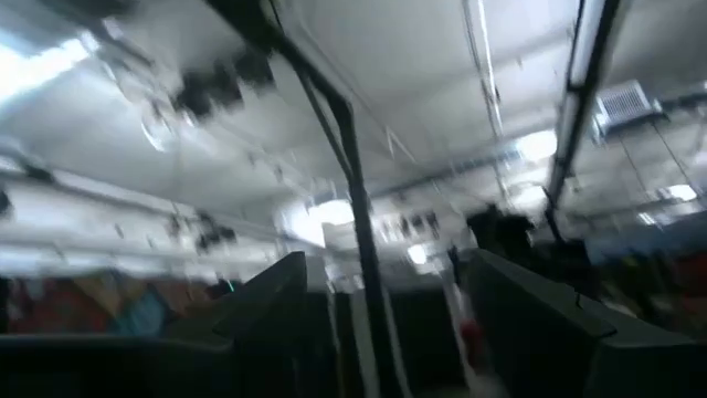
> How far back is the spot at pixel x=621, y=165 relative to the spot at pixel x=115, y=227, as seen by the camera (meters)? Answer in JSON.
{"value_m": 0.46}
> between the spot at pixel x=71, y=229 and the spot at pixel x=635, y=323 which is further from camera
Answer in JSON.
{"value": "spot at pixel x=71, y=229"}
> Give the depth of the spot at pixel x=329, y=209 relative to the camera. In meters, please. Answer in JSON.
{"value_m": 3.30}
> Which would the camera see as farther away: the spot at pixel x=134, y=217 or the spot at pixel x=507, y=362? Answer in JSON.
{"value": "spot at pixel x=134, y=217"}
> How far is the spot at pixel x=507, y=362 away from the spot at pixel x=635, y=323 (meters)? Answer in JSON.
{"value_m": 0.03}
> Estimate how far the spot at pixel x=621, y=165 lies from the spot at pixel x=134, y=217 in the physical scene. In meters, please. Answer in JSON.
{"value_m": 4.23}
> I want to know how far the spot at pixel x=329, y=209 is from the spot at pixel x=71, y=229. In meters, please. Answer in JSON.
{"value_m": 1.98}
